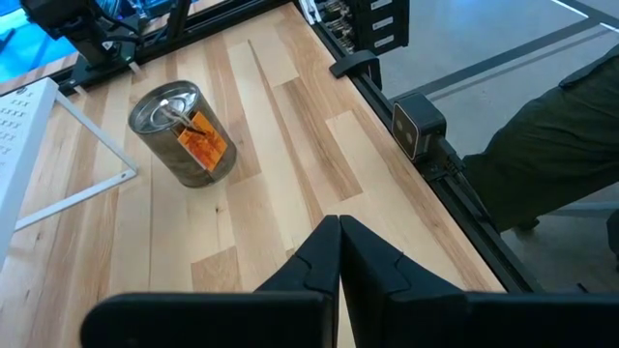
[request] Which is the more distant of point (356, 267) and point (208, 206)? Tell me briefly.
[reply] Between point (208, 206) and point (356, 267), the one that lies farther from the camera is point (208, 206).
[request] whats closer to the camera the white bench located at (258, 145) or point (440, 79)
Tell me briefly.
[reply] I don't see any white bench in this image.
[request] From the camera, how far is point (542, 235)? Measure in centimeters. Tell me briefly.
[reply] From the viewpoint of this photo, point (542, 235) is 98 centimeters away.
